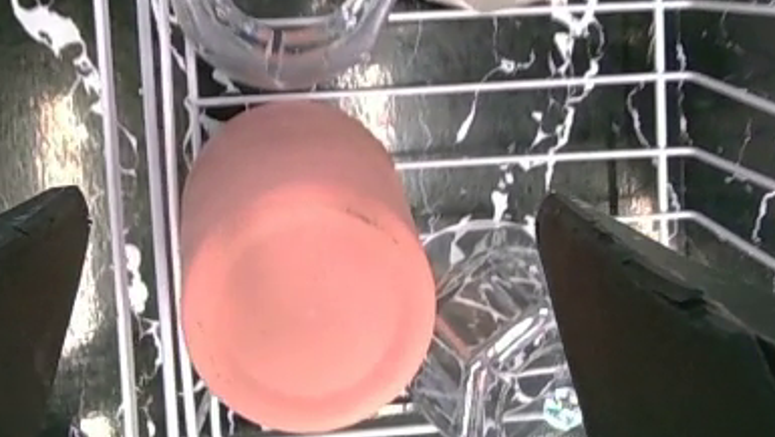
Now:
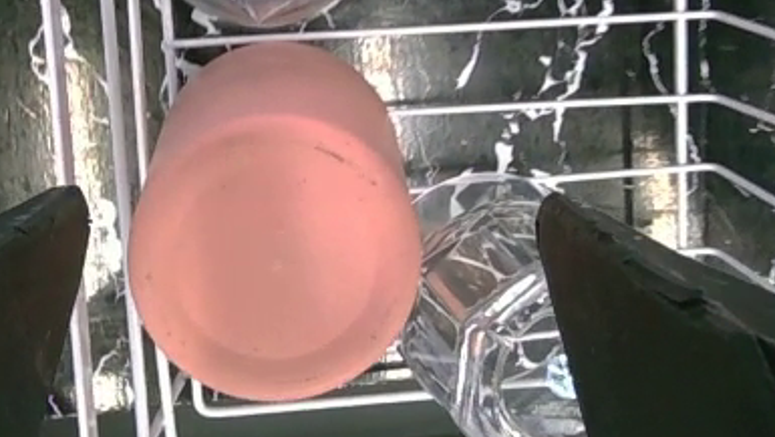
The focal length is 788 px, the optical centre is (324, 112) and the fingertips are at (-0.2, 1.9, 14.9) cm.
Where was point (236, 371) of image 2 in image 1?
[276, 405]
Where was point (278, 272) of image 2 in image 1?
[311, 319]
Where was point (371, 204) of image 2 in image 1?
[392, 259]
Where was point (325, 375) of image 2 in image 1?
[349, 409]
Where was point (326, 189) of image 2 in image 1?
[353, 247]
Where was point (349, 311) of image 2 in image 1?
[370, 351]
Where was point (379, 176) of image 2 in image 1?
[399, 235]
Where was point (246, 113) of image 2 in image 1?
[276, 175]
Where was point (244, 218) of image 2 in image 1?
[281, 271]
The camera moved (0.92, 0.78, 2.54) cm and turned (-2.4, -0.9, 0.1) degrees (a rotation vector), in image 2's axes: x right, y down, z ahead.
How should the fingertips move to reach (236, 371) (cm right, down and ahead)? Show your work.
In image 1: (276, 405)
Lens distortion: small
With the camera's turn undone = (276, 405) rotated by (2.4, 0.9, -0.1) degrees = (289, 368)
Parallax in x = 289 − 236 = 53 px
Pixels from centre = 289 − 324 = -35 px
Depth = (focal length × move right − pixels from centre × move ahead) ÷ parallax = (788 × 0.92 − (-35) × 2.54) ÷ 53 = (724.96 − (-88.9)) ÷ 53 = 813.86 ÷ 53 = 15.4 cm
Right of the camera = (x − centre x) × depth ÷ focal length = (236 − 324) × 15.4 ÷ 788 = -1.7 cm
Down from the camera = (y − centre y) × depth ÷ focal length = (371 − 112) × 15.4 ÷ 788 = 5.1 cm
Offset = (right, down, depth) − fingertips = (-1.7, 5.1, 15.4) − (-0.2, 1.9, 14.9) = (-1.5, 3.2, 0.5) cm
Between the fingers? no
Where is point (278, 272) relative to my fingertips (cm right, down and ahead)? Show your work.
In image 1: (311, 319)
Lens distortion: small
With the camera's turn undone = (311, 319) rotated by (2.4, 0.9, -0.1) degrees = (324, 284)
Parallax in x = 324 − 278 = 46 px
Pixels from centre = 324 − 324 = 0 px
Depth = (focal length × move right − pixels from centre × move ahead) ÷ parallax = (788 × 0.92 − 0 × 2.54) ÷ 46 = (724.96 − 0) ÷ 46 = 724.96 ÷ 46 = 15.8 cm
Right of the camera = (x − centre x) × depth ÷ focal length = (278 − 324) × 15.8 ÷ 788 = -0.9 cm
Down from the camera = (y − centre y) × depth ÷ focal length = (272 − 112) × 15.8 ÷ 788 = 3.2 cm
Offset = (right, down, depth) − fingertips = (-0.9, 3.2, 15.8) − (-0.2, 1.9, 14.9) = (-0.7, 1.3, 0.9) cm
Between the fingers? maybe
